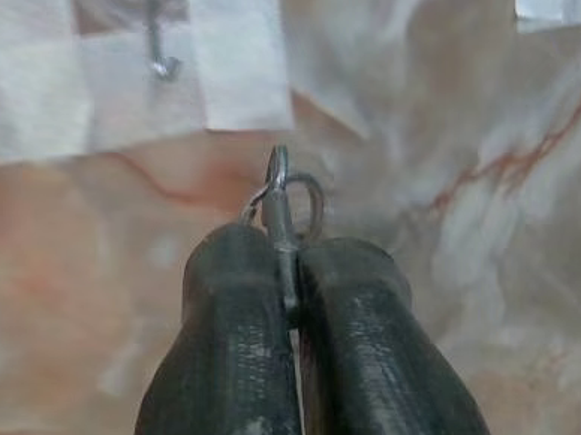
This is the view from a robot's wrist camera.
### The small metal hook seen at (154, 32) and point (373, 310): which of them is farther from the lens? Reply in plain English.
Comparing how far the small metal hook seen at (154, 32) and point (373, 310) are from the camera, the farther is the small metal hook seen at (154, 32).

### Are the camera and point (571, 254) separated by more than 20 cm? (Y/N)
Y

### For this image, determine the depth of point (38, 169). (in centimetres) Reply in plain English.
Point (38, 169) appears at a camera distance of 17.4 cm.

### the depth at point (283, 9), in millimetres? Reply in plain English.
Point (283, 9) is at a depth of 205 mm.

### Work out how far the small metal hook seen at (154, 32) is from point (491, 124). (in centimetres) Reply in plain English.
The segment joining the small metal hook seen at (154, 32) and point (491, 124) has a length of 16.5 cm.

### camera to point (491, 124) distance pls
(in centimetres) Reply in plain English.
Seen from the camera, point (491, 124) lies at a depth of 28.1 cm.

